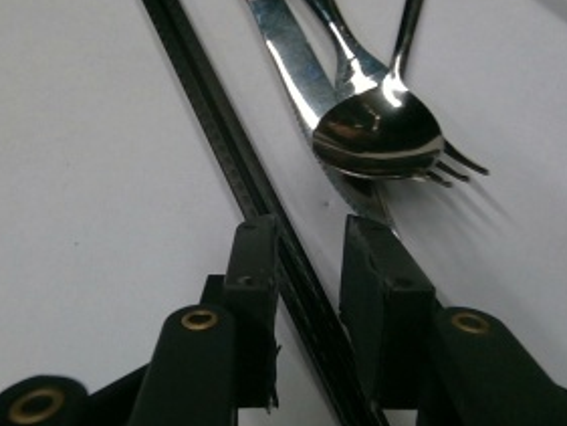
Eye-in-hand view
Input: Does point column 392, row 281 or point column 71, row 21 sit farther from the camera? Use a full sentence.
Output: Comparing point column 71, row 21 and point column 392, row 281, the more distant object is point column 71, row 21.
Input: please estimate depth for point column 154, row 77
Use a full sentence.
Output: By my estimate, point column 154, row 77 is 15.5 cm from the camera.
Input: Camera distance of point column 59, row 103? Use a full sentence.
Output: The camera sees point column 59, row 103 at a depth of 15.3 cm.
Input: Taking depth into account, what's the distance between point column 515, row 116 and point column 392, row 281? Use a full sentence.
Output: Taking depth into account, point column 515, row 116 and point column 392, row 281 are 10.0 cm apart.
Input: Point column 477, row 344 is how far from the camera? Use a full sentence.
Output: Looking through the camera, point column 477, row 344 is about 6.2 cm away.
